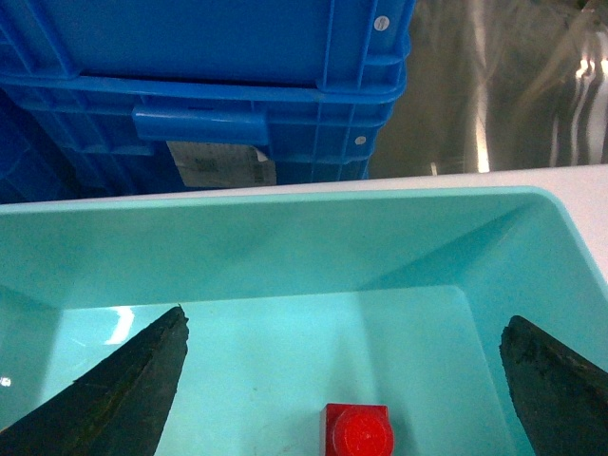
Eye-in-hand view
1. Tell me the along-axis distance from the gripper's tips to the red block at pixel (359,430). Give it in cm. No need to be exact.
2 cm
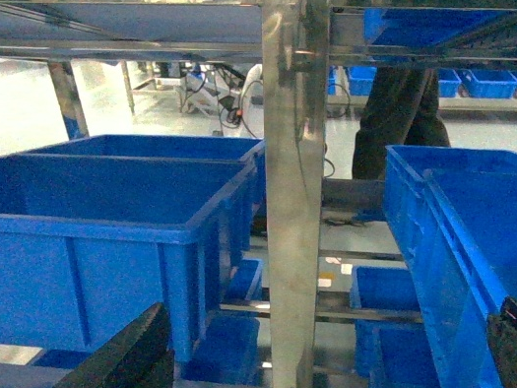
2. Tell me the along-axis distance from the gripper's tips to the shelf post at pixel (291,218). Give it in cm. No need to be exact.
16 cm
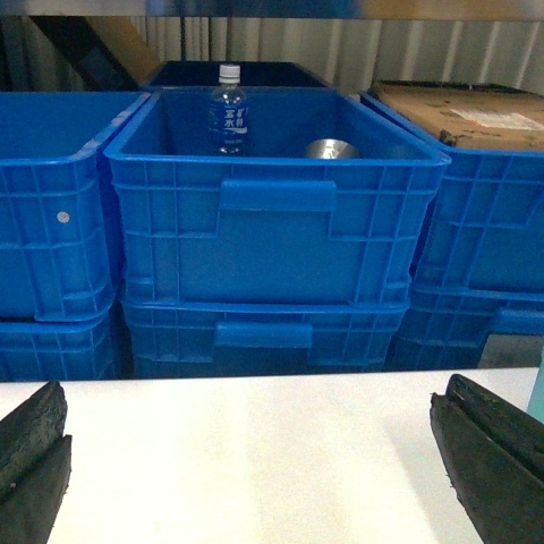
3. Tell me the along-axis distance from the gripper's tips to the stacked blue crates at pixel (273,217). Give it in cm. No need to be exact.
33 cm
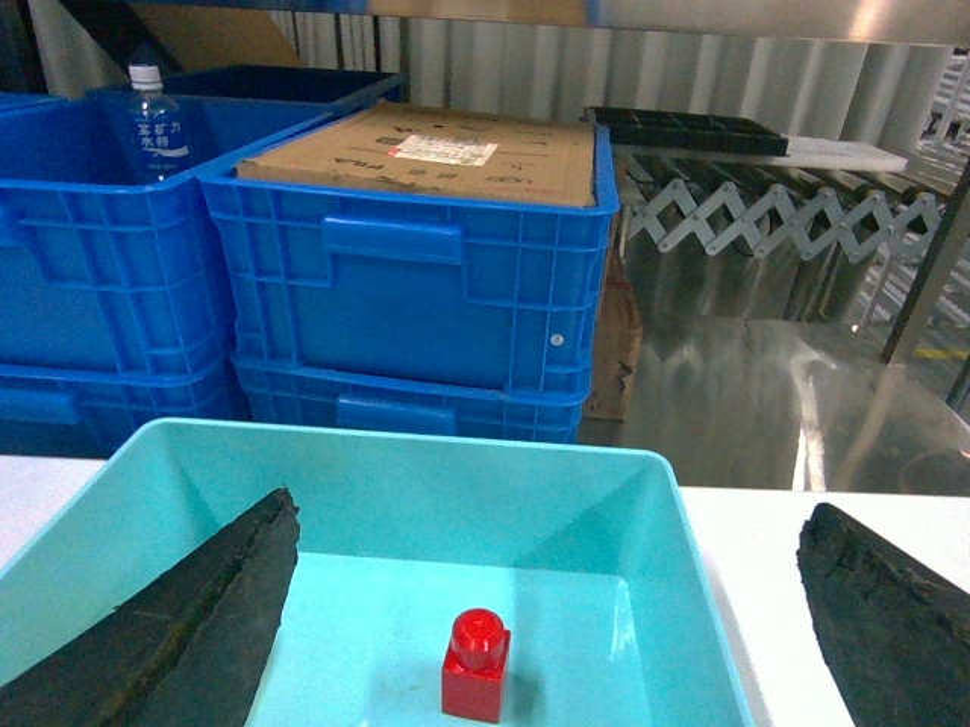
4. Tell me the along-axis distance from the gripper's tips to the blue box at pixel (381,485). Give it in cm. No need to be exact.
22 cm
